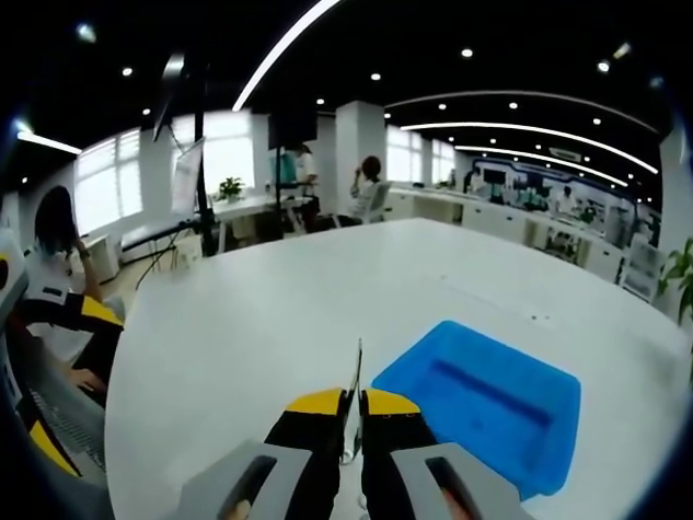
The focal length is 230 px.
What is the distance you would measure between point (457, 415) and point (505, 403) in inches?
2.21

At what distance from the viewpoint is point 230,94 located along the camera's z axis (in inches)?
121.85

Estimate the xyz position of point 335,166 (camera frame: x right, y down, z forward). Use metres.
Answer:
(-0.247, -2.077, 4.875)

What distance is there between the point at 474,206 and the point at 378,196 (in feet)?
3.895

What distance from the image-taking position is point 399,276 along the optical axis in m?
0.448

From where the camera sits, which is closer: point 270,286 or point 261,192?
point 270,286

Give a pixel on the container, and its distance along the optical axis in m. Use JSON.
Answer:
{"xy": [481, 401], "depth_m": 0.166}

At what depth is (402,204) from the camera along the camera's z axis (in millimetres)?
3255

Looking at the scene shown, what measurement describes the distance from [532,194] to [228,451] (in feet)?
18.818

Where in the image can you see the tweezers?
(356, 382)

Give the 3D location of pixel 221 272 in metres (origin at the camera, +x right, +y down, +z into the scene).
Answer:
(-0.288, 0.023, 0.480)

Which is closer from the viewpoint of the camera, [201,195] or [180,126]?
[201,195]

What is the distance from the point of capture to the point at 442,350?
0.698 ft

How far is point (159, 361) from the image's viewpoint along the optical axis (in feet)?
0.672

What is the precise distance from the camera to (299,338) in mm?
274

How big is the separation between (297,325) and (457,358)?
0.205 m

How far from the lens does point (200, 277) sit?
1.489ft

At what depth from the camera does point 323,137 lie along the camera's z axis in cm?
456.5

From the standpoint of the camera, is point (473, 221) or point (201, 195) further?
point (473, 221)
